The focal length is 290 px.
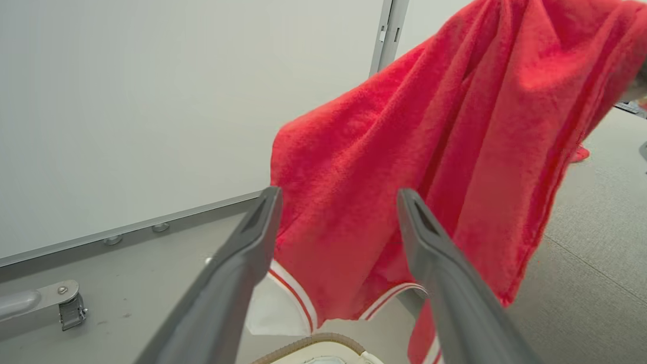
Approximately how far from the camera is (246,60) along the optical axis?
58.1 cm

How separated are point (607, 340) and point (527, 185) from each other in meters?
0.38

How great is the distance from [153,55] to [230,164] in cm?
27.8

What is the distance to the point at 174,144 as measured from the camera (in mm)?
593

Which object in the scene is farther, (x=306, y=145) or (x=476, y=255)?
(x=306, y=145)

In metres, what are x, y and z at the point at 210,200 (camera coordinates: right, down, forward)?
(-0.280, 0.046, 0.720)

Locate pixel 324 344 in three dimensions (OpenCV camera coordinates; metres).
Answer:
(0.002, 0.242, 0.423)

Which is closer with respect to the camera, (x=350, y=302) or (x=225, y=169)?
(x=350, y=302)

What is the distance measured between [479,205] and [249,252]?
12.7 centimetres

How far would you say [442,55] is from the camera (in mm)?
155

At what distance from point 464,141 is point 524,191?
1.58 inches

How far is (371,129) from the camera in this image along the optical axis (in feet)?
0.56

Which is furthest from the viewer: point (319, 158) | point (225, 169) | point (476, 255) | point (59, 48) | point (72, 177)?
point (225, 169)

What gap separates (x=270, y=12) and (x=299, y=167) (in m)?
0.49

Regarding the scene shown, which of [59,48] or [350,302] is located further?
[59,48]

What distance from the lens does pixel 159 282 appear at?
0.62m

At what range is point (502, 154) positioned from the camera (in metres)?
0.14

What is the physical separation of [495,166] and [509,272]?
0.06 metres

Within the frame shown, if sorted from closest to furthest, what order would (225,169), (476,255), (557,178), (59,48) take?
(557,178) < (476,255) < (59,48) < (225,169)

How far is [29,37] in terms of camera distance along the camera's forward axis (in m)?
0.39

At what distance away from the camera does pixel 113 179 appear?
564 millimetres

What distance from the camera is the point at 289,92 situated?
67.6cm

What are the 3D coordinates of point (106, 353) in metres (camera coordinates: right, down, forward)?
(-0.385, 0.304, 0.497)
